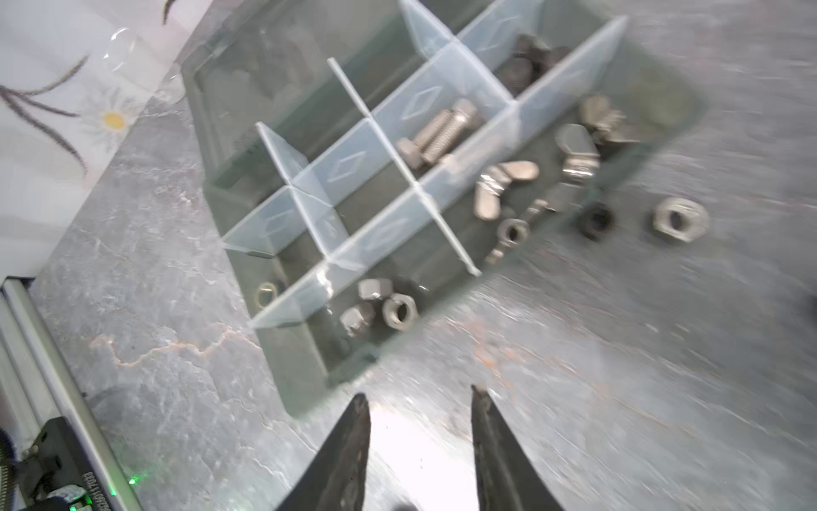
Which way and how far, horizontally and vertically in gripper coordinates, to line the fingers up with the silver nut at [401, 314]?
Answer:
left by 11 mm / down by 57 mm
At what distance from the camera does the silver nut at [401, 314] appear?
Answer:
221 mm
